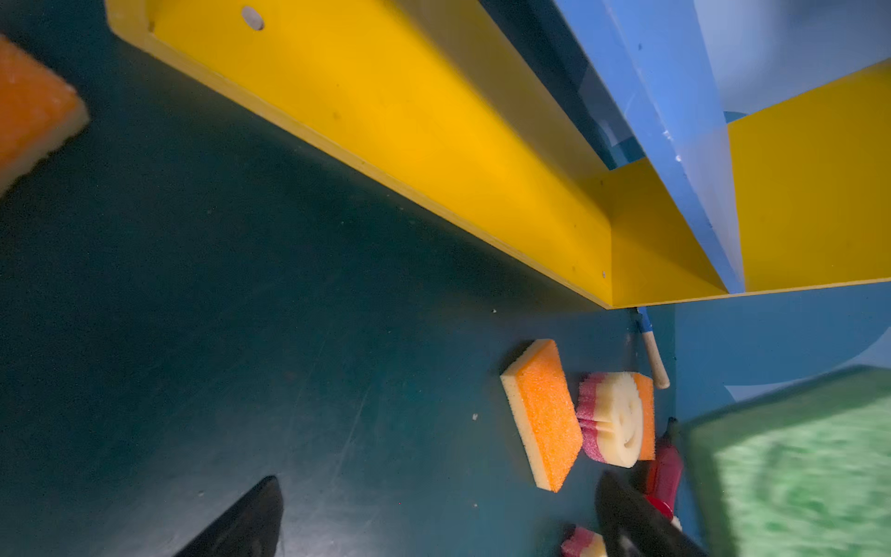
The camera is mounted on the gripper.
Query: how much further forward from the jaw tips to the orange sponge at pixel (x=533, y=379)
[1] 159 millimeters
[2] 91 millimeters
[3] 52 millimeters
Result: [1]
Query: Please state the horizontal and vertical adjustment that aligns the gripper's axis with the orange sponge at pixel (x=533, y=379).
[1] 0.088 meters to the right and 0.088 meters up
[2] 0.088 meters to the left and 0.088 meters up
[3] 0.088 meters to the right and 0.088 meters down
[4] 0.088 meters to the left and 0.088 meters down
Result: [3]
